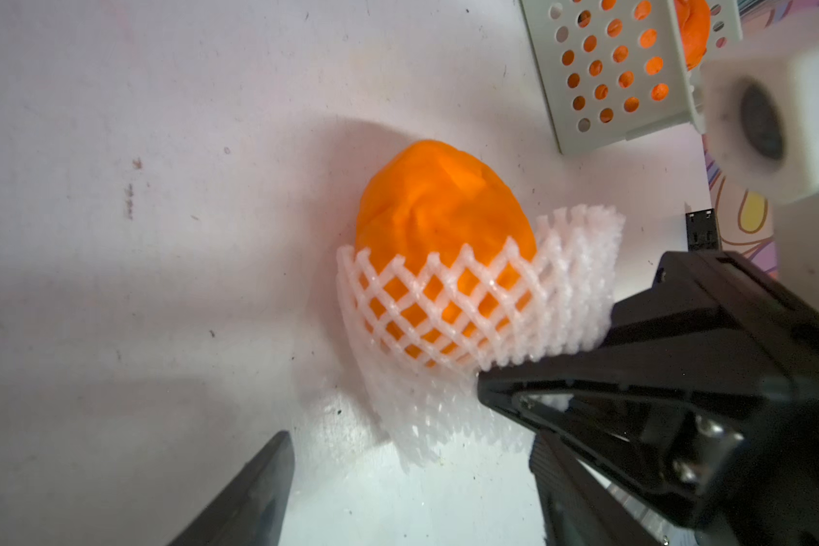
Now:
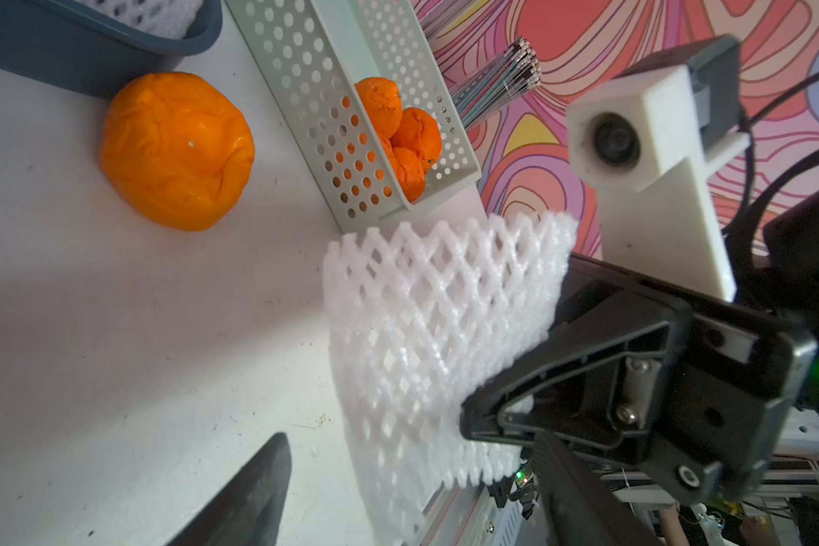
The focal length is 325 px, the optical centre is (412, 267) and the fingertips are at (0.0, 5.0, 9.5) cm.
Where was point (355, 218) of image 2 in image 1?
[588, 132]
